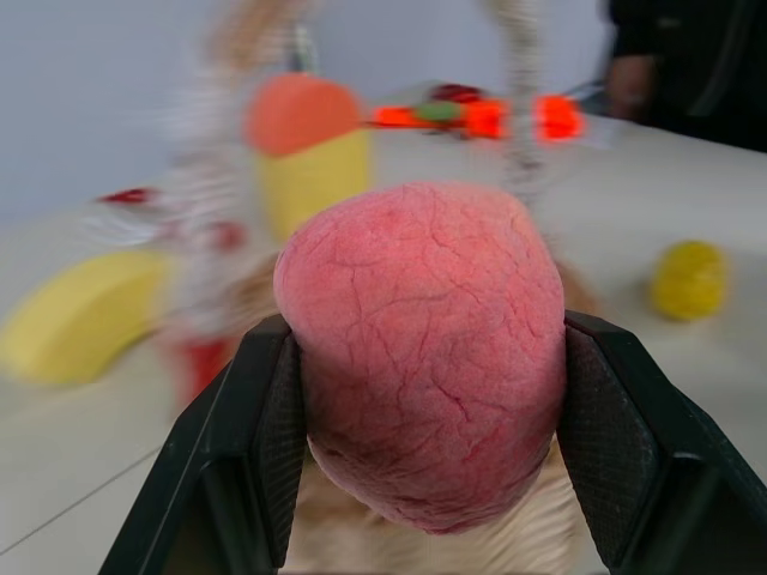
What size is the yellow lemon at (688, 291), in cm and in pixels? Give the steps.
Physical size: about 5.9 cm
Edge pixels: (688, 241), (688, 321)
Size in the image = 321 - 241 = 80 px
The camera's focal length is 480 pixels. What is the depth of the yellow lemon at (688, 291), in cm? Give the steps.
Depth = focal length * physical size / size in the image = 480 * 5.9 / 80 = 35.4 cm
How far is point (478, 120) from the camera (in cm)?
65.3
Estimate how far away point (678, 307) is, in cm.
33.8
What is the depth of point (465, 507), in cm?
8.1
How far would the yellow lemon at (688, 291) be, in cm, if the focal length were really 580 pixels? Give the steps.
Depth = focal length * physical size / size in the image = 580 * 5.9 / 80 = 42.8 cm
